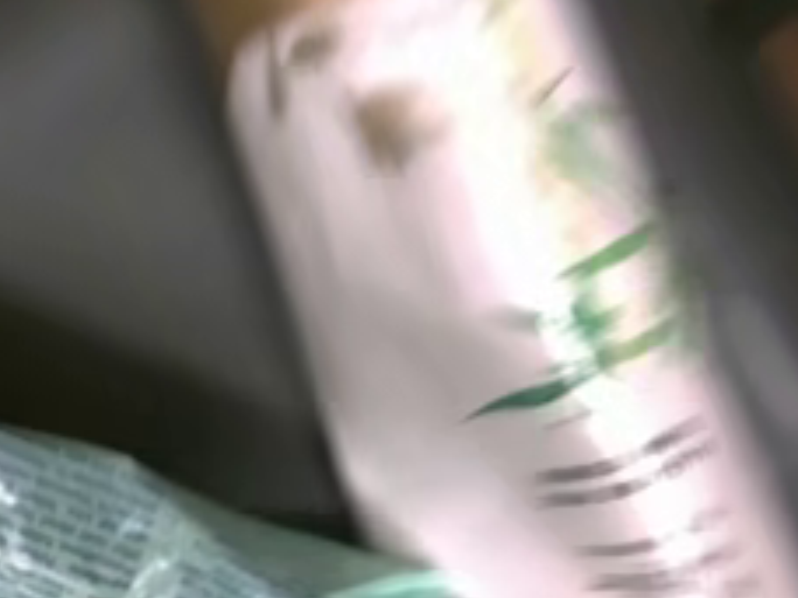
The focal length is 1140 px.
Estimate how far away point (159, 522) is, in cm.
16.3
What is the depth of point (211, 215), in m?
0.18
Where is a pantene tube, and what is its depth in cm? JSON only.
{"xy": [540, 449], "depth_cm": 14.8}
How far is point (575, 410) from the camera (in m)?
0.14
